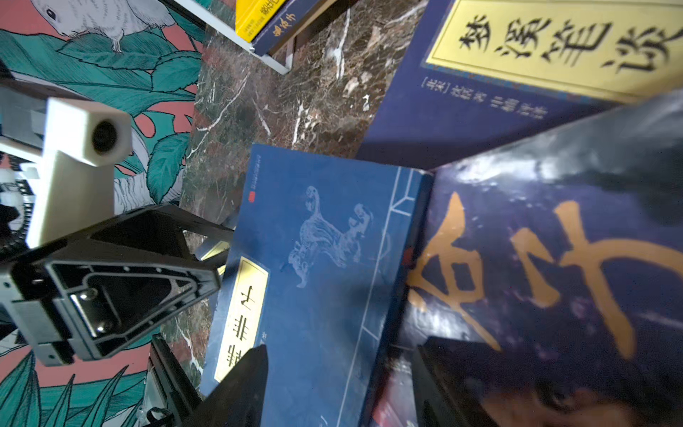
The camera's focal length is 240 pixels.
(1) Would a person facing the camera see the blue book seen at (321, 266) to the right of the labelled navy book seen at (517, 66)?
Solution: yes
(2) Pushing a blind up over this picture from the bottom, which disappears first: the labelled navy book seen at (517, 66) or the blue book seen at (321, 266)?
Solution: the blue book
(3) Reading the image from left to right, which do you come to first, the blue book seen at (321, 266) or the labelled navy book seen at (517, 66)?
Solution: the blue book
